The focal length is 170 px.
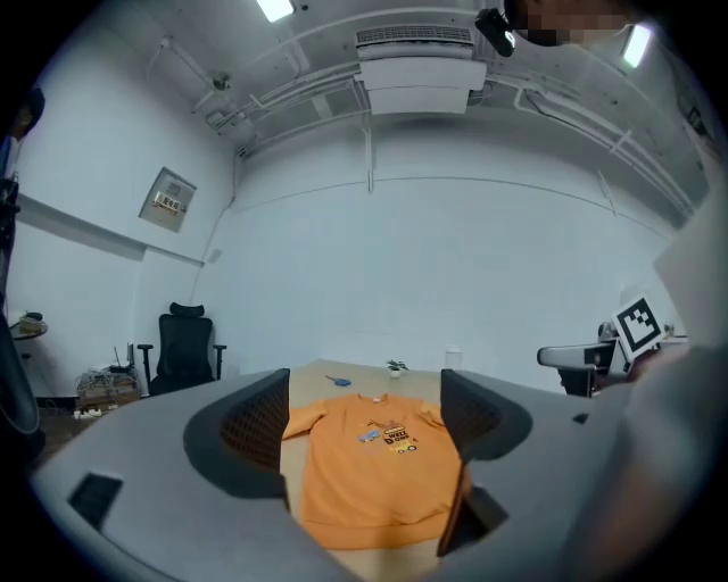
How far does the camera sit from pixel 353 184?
1287 mm

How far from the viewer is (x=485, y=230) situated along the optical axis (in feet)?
3.30

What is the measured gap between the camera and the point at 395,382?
0.77 m

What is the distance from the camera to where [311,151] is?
149.5 cm

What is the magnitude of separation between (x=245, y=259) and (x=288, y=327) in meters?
0.83

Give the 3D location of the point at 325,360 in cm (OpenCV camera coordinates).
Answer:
(-27.4, 47.2, 106.8)

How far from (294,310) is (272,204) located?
3.621 feet

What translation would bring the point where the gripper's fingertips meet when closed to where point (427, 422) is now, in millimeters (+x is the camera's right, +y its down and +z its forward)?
(160, 321, 289)

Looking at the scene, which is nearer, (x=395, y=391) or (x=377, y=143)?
(x=395, y=391)

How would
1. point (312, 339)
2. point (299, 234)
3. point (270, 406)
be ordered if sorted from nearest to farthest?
1. point (270, 406)
2. point (312, 339)
3. point (299, 234)

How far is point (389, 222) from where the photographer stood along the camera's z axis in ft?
3.81

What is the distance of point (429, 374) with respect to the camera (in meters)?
0.88

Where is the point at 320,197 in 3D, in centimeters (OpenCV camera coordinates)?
(-40.3, -78.9, 133.7)

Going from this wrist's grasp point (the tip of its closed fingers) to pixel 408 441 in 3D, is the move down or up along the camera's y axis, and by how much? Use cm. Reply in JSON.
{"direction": "down", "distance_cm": 31.4}

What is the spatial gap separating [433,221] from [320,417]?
48.24 inches

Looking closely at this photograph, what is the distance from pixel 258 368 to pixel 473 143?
106.82 inches

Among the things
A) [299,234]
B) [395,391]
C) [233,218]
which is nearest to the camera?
[395,391]

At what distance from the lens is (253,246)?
1422 mm

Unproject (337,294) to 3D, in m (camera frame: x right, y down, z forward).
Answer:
(-0.205, 0.038, 1.154)

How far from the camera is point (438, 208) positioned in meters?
1.10

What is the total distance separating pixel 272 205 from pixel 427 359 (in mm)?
1864

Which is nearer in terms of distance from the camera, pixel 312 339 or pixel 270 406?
pixel 270 406

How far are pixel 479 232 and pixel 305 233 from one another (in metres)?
1.29

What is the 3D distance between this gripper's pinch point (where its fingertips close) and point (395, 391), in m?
0.68

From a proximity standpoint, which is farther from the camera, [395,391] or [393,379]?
[393,379]

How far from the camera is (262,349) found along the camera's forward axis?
1221 millimetres

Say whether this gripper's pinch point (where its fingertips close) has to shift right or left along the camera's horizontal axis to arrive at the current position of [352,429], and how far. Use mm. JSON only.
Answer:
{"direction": "left", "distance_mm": 49}
